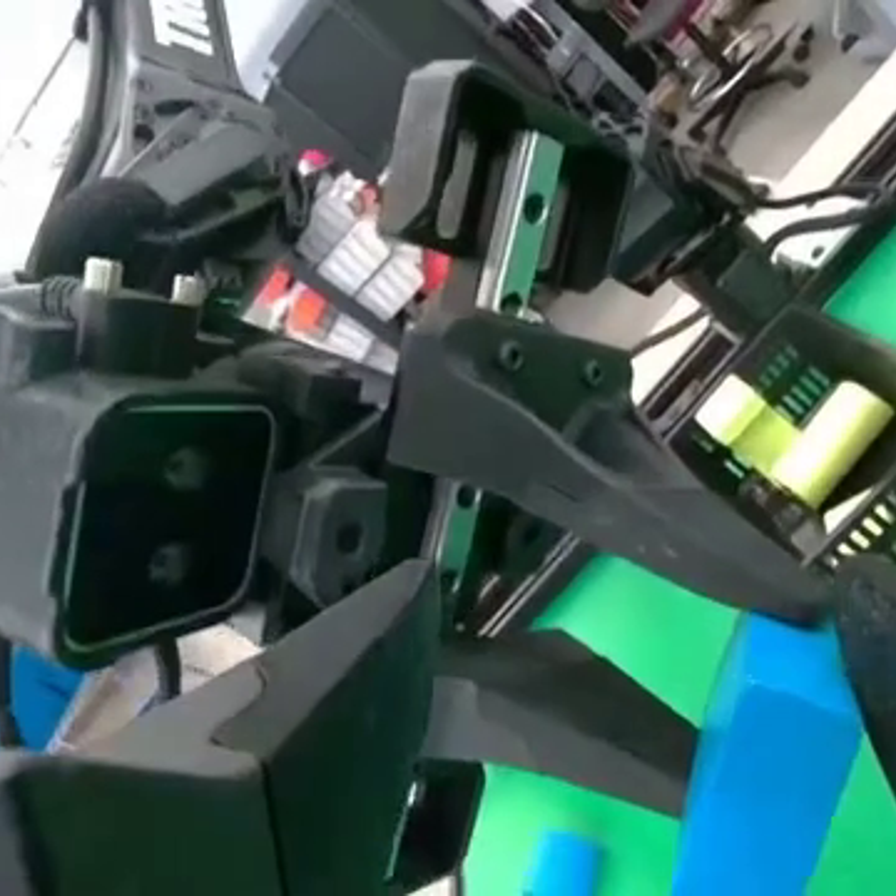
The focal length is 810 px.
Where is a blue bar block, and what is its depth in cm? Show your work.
Location: (566, 854)
Endpoints: (536, 863), (601, 863)
Apparent span = 601 - 536 = 65 px
Physical span ≈ 3.1 cm
Distance from the camera = focal length × physical span / apparent span = 810 × 3.1 / 65 = 38.6 cm
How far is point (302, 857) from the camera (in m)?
0.07
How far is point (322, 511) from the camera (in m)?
0.16
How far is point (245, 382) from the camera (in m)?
0.16
